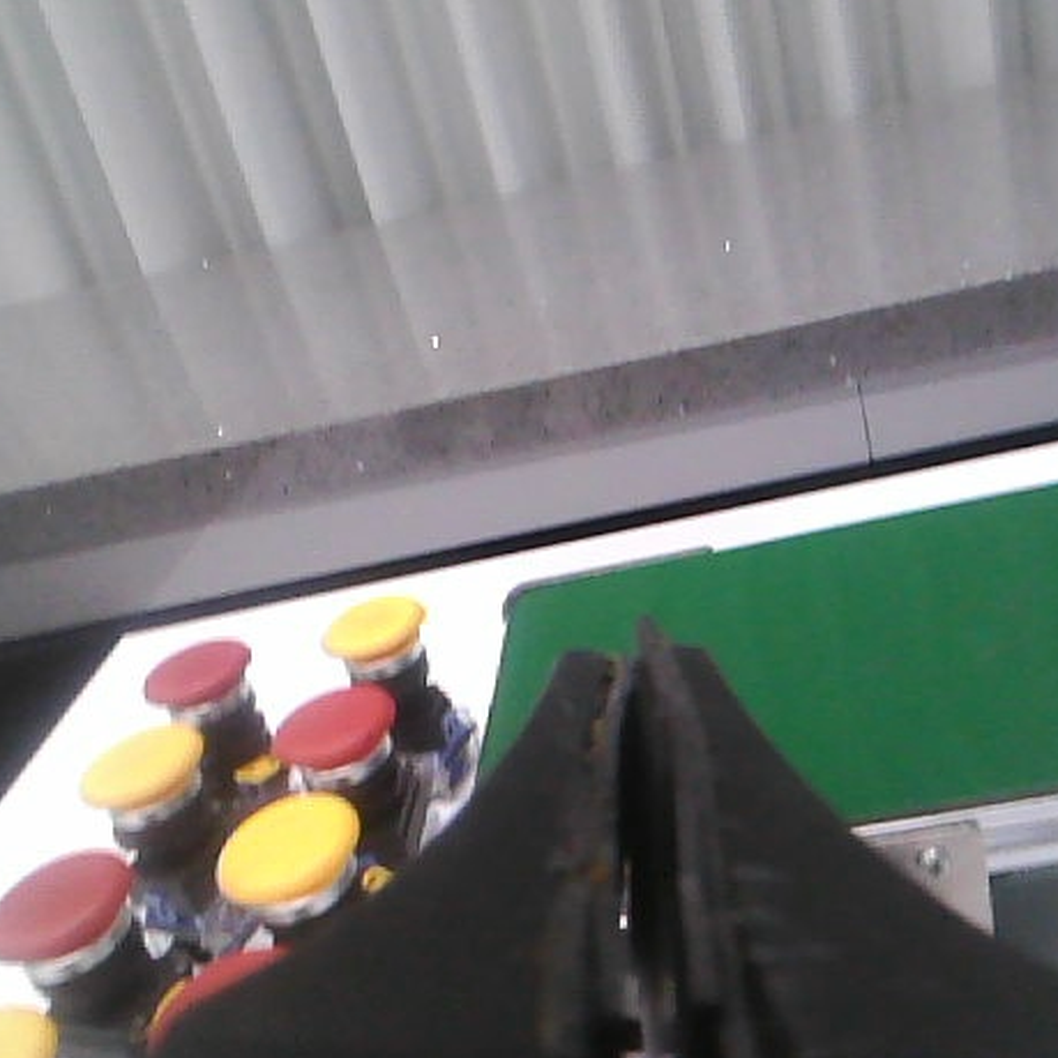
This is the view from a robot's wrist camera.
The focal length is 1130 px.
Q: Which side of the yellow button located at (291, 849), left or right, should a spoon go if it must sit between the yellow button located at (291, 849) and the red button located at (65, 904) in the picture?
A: left
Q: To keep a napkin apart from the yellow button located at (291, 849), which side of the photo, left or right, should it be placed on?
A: right
